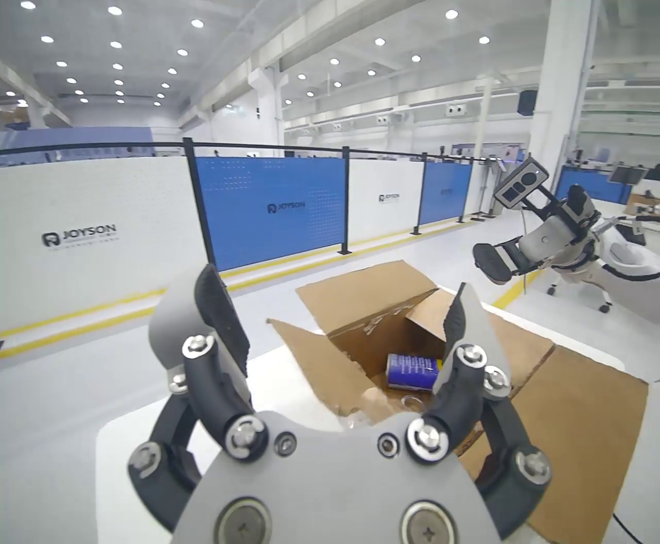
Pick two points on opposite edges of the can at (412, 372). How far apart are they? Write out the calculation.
Real size ≈ 6.5 cm
Edge pixels: (411, 391), (414, 356)
Size in pixels = √((414 − 411)² + (391 − 356)²) = 35 px
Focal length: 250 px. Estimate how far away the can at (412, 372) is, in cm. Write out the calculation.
Depth = focal length × real size / size in pixels = 250 × 6.5 / 35 = 46.4 cm
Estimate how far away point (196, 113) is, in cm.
607.2
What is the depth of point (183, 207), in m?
1.804
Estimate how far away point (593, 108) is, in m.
5.496
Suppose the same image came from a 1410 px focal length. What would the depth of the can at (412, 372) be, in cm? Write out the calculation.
Depth = focal length × real size / size in pixels = 1410 × 6.5 / 35 = 261.9 cm
